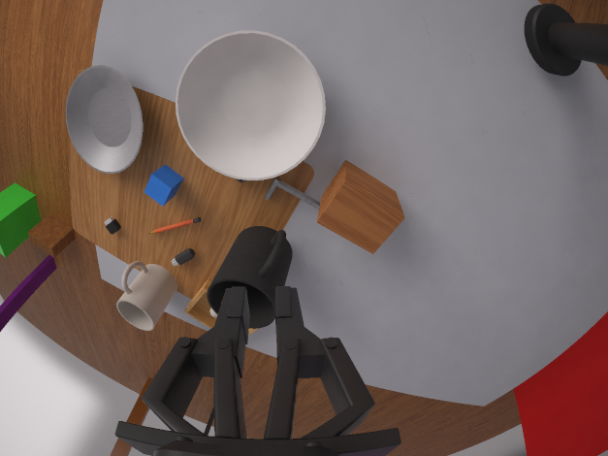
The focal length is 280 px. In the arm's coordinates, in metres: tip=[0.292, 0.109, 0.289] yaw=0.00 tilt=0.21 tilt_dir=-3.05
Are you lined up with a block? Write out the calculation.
Block: pixel (360, 208)
Where the gripper would land: (313, 151)
Error right in the image ≈ 0.056 m
Error up in the image ≈ -0.036 m
Image right, in the arm's axes = (cos(yaw), sin(yaw)) = (cos(0.00), sin(0.00)) = (1.000, 0.000)
Image up, in the arm's axes = (-sin(yaw), cos(yaw)) = (0.000, 1.000)
Move = error right · image right + error up · image up = 0.056 · (1.000, 0.000) + (-0.036) · (0.000, 1.000) = (0.056, -0.036) m
Target = tip + move = (0.292, 0.109) + (0.056, -0.036) = (0.348, 0.073) m
Length of the move = √(0.056² + (-0.036)²) = 0.067 m
Lined up (within 0.02 m)? 0.067 ≥ 0.02, so no
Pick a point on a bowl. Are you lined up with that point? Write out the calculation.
Bowl: pixel (250, 105)
Where the gripper would land: (313, 151)
Error right in the image ≈ -0.073 m
Error up in the image ≈ 0.056 m
Image right, in the arm's axes = (cos(yaw), sin(yaw)) = (cos(0.00), sin(0.00)) = (1.000, 0.000)
Image up, in the arm's axes = (-sin(yaw), cos(yaw)) = (0.000, 1.000)
Move = error right · image right + error up · image up = -0.073 · (1.000, 0.000) + 0.056 · (0.000, 1.000) = (-0.073, 0.056) m
Target = tip + move = (0.292, 0.109) + (-0.073, 0.056) = (0.219, 0.165) m
Length of the move = √((-0.073)² + 0.056²) = 0.092 m
Lined up (within 0.02 m)? 0.092 ≥ 0.02, so no
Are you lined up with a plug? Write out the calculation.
Plug: pixel (183, 257)
Where the gripper would land: (313, 151)
Error right in the image ≈ -0.206 m
Error up in the image ≈ -0.179 m
Image right, in the arm's axes = (cos(yaw), sin(yaw)) = (cos(0.00), sin(0.00)) = (1.000, 0.000)
Image up, in the arm's axes = (-sin(yaw), cos(yaw)) = (0.000, 1.000)
Move = error right · image right + error up · image up = -0.206 · (1.000, 0.000) + (-0.179) · (0.000, 1.000) = (-0.206, -0.179) m
Target = tip + move = (0.292, 0.109) + (-0.206, -0.179) = (0.086, -0.070) m
Length of the move = √((-0.206)² + (-0.179)²) = 0.273 m
Lined up (within 0.02 m)? 0.273 ≥ 0.02, so no
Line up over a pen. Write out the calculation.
Pen: pixel (176, 225)
Where the gripper would land: (313, 151)
Error right in the image ≈ -0.207 m
Error up in the image ≈ -0.120 m
Image right, in the arm's axes = (cos(yaw), sin(yaw)) = (cos(0.00), sin(0.00)) = (1.000, 0.000)
Image up, in the arm's axes = (-sin(yaw), cos(yaw)) = (0.000, 1.000)
Move = error right · image right + error up · image up = -0.207 · (1.000, 0.000) + (-0.120) · (0.000, 1.000) = (-0.207, -0.120) m
Target = tip + move = (0.292, 0.109) + (-0.207, -0.120) = (0.085, -0.011) m
Length of the move = √((-0.207)² + (-0.120)²) = 0.239 m
Lined up already (within 0.02 m)? 0.239 ≥ 0.02, so no
